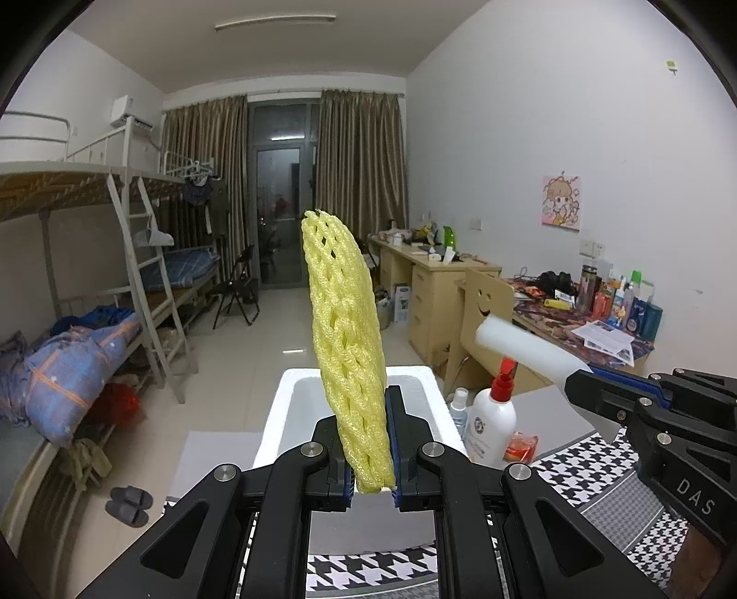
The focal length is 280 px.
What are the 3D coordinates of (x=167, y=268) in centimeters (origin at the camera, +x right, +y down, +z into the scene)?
(-223.3, -57.2, 251.1)

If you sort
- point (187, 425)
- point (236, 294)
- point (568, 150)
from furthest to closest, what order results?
point (236, 294)
point (187, 425)
point (568, 150)

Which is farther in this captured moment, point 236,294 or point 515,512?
point 236,294

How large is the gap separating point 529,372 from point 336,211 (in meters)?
3.102

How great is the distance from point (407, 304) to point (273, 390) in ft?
4.758

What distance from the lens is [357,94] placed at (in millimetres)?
2855

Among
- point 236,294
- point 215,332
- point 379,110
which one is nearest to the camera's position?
point 215,332

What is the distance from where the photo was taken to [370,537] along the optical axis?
0.220 meters

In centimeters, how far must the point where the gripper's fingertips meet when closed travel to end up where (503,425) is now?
23.8

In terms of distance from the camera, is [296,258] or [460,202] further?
[296,258]

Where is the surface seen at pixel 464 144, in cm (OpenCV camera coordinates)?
(82.4, -155.3, 205.3)

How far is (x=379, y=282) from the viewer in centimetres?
305.2

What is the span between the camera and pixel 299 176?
3317 millimetres

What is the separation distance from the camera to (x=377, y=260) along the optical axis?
3.152 m

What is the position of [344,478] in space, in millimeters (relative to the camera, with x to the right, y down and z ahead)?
(-7, 44, 71)

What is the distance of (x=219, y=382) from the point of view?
68.94 inches

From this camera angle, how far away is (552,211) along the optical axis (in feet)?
4.264

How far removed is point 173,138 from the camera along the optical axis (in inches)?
97.76

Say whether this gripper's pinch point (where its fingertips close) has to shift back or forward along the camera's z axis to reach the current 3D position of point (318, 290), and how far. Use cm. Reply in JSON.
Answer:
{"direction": "back", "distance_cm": 3.6}

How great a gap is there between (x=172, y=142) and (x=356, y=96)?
99.40 inches

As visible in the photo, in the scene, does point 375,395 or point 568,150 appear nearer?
point 375,395

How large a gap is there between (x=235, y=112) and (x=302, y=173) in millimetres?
1316

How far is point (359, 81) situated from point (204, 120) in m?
2.101

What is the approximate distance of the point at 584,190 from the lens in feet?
3.406

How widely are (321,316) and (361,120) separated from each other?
12.837 feet

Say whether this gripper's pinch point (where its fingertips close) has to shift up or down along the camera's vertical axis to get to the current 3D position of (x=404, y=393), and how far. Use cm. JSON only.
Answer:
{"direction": "down", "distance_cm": 5.3}

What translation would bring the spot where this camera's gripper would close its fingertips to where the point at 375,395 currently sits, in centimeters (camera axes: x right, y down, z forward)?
(0.2, -1.3, -4.8)
